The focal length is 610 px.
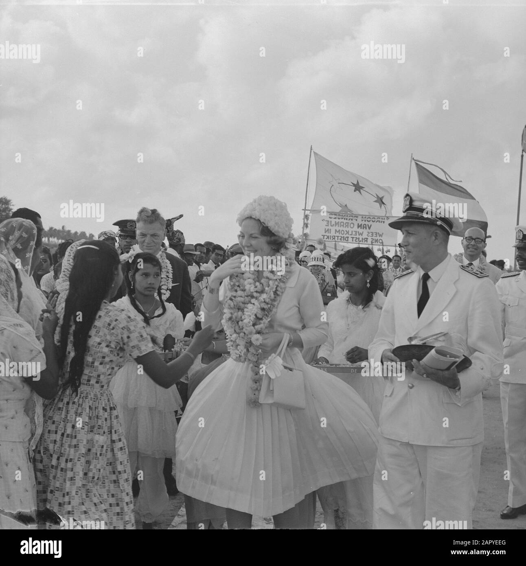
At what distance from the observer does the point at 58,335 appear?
3.36m

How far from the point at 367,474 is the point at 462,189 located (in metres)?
12.9

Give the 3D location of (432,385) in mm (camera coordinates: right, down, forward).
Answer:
(972, 585, 3518)

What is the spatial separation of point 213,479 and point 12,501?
45.0 inches

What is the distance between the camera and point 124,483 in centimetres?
333

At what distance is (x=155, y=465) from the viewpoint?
4773 mm

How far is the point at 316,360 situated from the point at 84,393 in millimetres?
2259

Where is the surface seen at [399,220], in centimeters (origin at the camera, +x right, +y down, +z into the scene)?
(81, -37, 364)

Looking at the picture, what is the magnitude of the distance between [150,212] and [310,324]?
91.0 inches

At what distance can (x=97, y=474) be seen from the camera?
3.27m

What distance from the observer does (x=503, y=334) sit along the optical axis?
5.76 metres

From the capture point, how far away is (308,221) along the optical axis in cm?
1514

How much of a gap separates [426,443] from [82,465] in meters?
1.88

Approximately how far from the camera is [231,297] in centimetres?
405

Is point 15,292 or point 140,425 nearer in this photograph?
point 15,292

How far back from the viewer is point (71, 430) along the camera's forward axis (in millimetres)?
3295

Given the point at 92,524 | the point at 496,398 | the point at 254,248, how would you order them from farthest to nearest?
the point at 496,398 > the point at 254,248 > the point at 92,524

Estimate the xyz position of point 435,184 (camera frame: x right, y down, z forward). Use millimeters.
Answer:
(4535, -2597, 16141)

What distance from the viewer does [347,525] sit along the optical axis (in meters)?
4.24

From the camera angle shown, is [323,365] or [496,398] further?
[496,398]

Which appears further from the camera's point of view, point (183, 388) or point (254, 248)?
point (183, 388)

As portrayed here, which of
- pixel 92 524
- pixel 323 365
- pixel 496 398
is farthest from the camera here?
pixel 496 398
